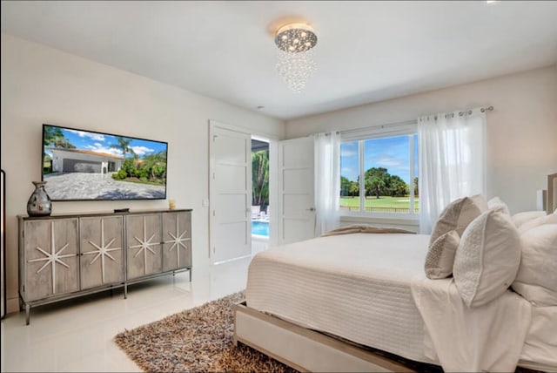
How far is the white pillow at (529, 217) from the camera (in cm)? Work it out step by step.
Opposite edges: (515, 225), (545, 211)
Physical size ≈ 25.8 cm
Apparent size = √((545 - 515)² + (225 - 211)²) = 33 px
Focal length ≈ 290 px
Depth = focal length · physical size / apparent size = 290 · 25.8 / 33 = 226.7 cm
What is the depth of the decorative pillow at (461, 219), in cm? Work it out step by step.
Opposite edges: (429, 245), (480, 194)
Physical size ≈ 40.0 cm
Apparent size = √((480 - 429)² + (245 - 194)²) = 72 px
Depth = focal length · physical size / apparent size = 290 · 40.0 / 72 = 161.1 cm
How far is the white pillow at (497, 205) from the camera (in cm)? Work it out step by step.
Opposite edges: (487, 205), (510, 211)
Physical size ≈ 18.3 cm
Apparent size = √((510 - 487)² + (211 - 205)²) = 24 px
Depth = focal length · physical size / apparent size = 290 · 18.3 / 24 = 221.1 cm
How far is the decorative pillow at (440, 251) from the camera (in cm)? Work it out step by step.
Opposite edges: (448, 231), (437, 279)
Physical size ≈ 25.0 cm
Apparent size = √((448 - 437)² + (279 - 231)²) = 49 px
Depth = focal length · physical size / apparent size = 290 · 25.0 / 49 = 148.0 cm
